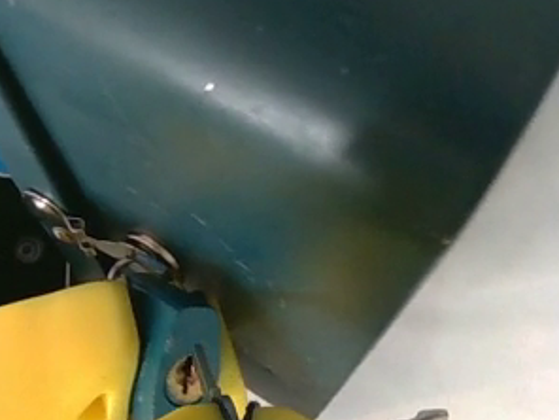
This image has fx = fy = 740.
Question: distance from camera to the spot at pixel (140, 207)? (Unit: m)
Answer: Somewhere near 0.111 metres.

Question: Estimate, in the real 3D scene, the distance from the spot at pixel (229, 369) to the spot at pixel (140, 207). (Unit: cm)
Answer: Just about 3.4 centimetres.

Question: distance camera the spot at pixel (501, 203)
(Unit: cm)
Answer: The depth is 25.7 centimetres.

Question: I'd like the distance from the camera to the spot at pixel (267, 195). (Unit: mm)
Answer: The spot at pixel (267, 195) sits about 75 millimetres away.

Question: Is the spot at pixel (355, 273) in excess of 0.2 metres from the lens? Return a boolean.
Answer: false

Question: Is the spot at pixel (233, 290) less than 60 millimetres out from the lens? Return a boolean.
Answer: false

